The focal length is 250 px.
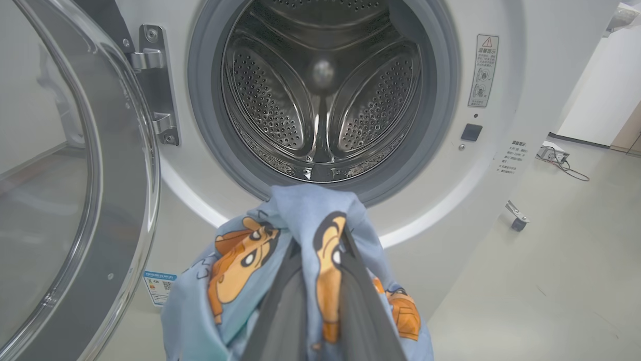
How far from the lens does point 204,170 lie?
0.349 metres

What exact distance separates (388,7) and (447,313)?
71.8cm

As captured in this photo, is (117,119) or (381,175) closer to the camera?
(117,119)

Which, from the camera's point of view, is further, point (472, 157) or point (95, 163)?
point (472, 157)

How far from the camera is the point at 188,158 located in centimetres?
33.9

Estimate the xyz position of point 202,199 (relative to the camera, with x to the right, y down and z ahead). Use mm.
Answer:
(-178, 29, 380)

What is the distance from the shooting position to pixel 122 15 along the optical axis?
23.1cm

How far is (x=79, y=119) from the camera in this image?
193mm

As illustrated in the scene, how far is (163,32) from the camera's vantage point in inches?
9.73

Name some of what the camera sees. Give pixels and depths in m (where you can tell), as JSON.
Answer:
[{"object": "blue label", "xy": [160, 287], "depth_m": 0.450}, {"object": "grey warning sticker", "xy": [483, 71]}]

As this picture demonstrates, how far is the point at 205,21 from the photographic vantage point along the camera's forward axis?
250 mm

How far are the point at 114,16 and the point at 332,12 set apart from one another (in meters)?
0.202

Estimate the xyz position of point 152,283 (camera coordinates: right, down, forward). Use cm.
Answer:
(-30.7, 18.9, 44.7)

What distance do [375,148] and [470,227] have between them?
196 mm

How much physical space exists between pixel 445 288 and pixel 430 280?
3.9 cm

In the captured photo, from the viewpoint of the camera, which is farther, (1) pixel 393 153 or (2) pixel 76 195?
(1) pixel 393 153

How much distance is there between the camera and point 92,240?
20.7cm

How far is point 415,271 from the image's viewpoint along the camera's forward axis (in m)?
0.433
